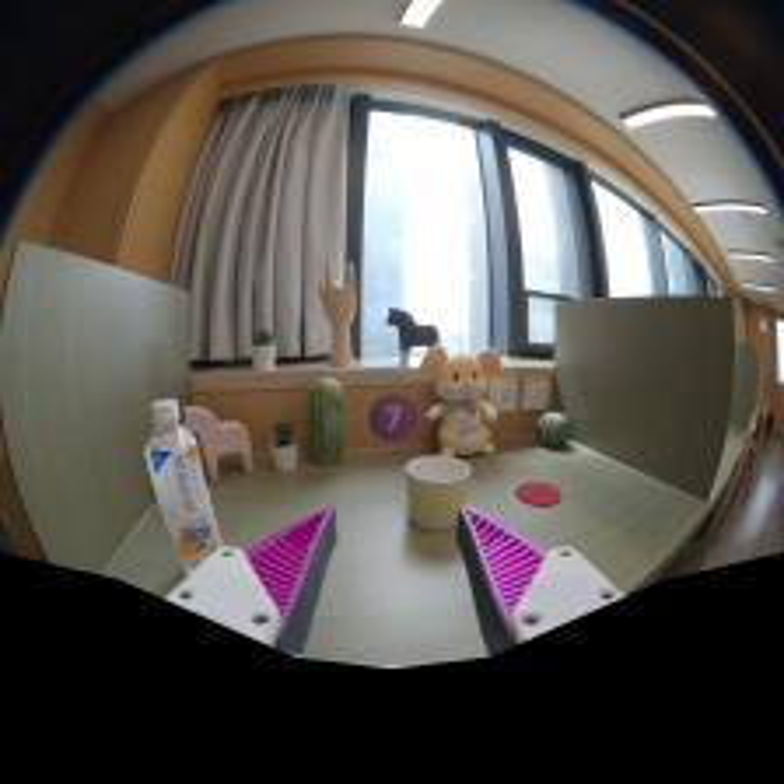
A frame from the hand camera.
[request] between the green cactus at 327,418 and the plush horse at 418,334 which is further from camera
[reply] I'd go with the plush horse.
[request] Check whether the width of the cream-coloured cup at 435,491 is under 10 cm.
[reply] Yes.
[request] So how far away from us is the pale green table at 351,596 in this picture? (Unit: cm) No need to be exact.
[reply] Depth: 28 cm.
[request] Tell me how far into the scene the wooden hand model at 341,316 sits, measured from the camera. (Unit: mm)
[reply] I'd estimate 775 mm.
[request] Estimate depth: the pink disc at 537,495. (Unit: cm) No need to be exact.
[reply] It's roughly 49 cm from the lens.
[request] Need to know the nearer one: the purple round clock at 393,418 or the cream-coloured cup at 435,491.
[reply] The cream-coloured cup is closer to the camera.
